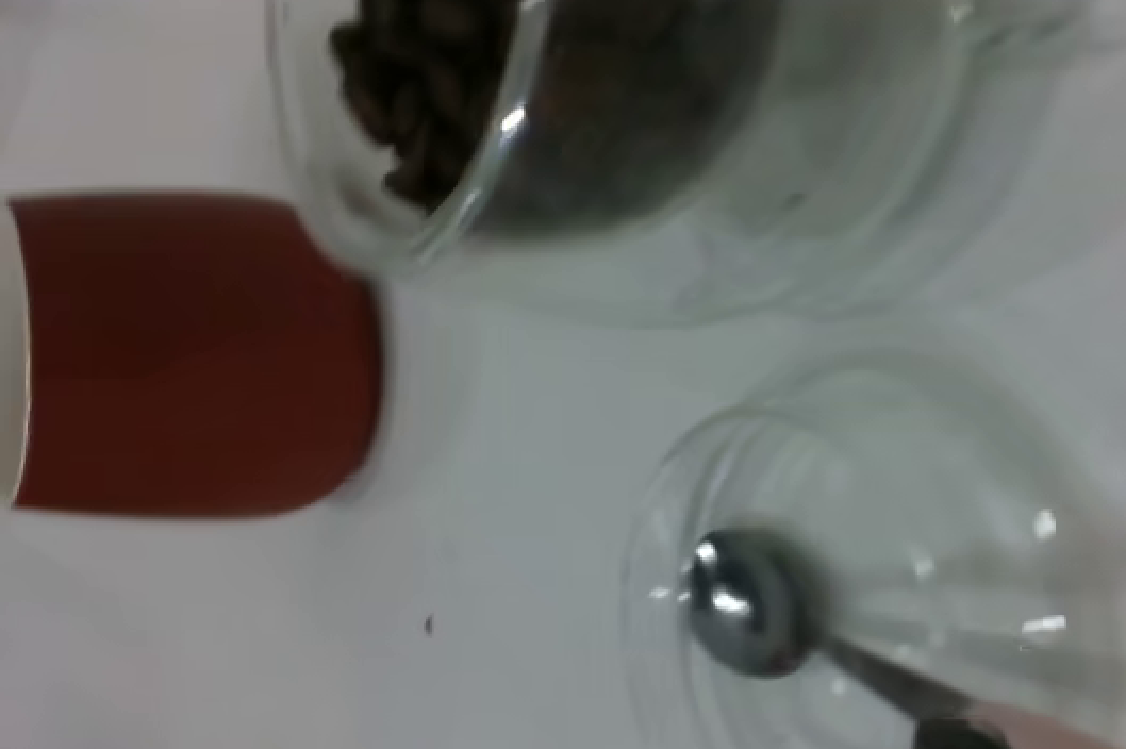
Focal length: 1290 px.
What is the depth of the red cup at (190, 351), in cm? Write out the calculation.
True size ≈ 8.6 cm
Edge pixels: (190, 194), (190, 516)
Size in pixels = 516 − 194 = 322 px
Depth = focal length × true size ÷ size in pixels = 1290 × 8.6 ÷ 322 = 34.5 cm
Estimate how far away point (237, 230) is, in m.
0.344
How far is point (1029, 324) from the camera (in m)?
0.189
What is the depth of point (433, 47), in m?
0.183
